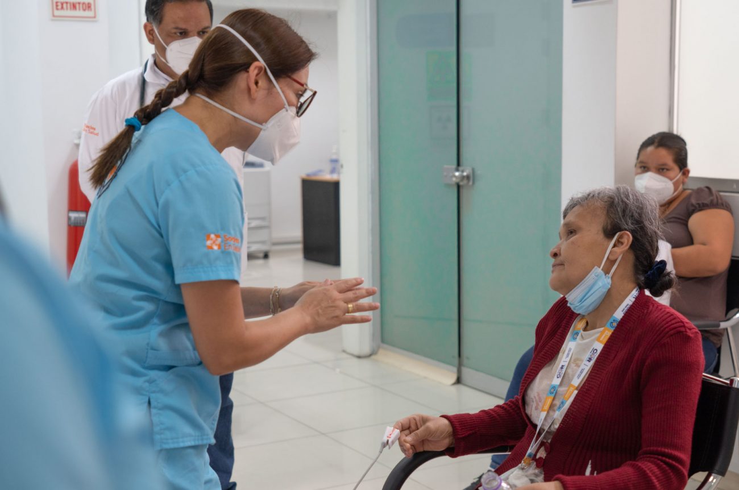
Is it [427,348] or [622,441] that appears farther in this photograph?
[427,348]

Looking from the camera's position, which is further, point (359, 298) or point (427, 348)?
point (427, 348)

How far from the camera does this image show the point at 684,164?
11.1ft

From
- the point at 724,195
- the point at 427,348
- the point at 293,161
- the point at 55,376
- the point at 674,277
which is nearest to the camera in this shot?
the point at 55,376

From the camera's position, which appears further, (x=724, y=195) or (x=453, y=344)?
(x=453, y=344)

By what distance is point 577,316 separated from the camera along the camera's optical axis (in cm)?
203

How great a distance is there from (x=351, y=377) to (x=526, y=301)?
124 centimetres

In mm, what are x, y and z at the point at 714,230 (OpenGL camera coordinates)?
(1346, 57, -3227)

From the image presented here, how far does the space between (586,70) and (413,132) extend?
5.35ft

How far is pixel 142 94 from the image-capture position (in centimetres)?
270

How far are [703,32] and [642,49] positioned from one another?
28cm

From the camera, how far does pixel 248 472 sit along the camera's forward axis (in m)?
3.55

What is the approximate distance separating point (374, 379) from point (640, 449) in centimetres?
332

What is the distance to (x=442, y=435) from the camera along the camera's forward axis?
6.49ft

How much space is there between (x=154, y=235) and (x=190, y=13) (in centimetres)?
155

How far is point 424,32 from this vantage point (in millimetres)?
4930

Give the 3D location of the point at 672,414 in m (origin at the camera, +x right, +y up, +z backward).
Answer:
(0.60, -0.34, -1.64)

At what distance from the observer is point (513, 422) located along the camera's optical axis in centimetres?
205

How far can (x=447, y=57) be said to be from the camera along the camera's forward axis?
4.77 m

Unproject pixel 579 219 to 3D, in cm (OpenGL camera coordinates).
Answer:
(51, 6, -199)

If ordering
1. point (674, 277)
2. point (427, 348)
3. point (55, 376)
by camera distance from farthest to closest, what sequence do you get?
point (427, 348) > point (674, 277) > point (55, 376)

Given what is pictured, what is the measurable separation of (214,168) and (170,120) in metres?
0.15

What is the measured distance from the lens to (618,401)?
5.82ft
